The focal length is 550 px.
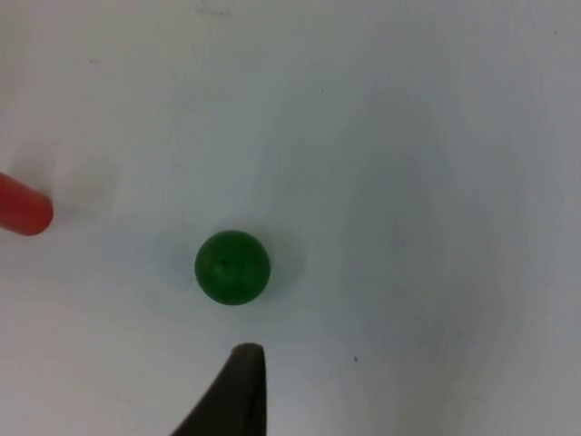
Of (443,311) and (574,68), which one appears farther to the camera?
(574,68)

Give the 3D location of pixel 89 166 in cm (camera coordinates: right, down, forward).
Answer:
(-13.4, -4.5, 37.2)

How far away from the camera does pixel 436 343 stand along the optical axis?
0.339m

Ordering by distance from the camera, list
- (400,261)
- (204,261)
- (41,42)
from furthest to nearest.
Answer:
(41,42), (400,261), (204,261)

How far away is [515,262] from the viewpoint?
0.348 metres

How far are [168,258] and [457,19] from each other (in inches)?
10.10

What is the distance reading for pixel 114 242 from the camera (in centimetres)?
36.0

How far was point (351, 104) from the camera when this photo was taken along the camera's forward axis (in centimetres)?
37.6

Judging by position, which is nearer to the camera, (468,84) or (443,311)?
(443,311)

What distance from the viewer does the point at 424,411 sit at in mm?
330

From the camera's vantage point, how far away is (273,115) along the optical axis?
376 mm

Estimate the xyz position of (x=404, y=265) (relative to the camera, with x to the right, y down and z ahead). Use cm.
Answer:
(7.3, 2.0, 35.0)

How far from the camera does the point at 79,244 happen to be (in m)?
0.361

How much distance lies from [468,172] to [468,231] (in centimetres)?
4.0

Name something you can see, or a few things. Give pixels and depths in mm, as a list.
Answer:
- red cylinder [23, 209]: 327 mm
- green ball [233, 265]: 315 mm

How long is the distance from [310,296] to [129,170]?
148 millimetres

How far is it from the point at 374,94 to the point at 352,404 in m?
0.203

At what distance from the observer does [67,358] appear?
34.5 centimetres
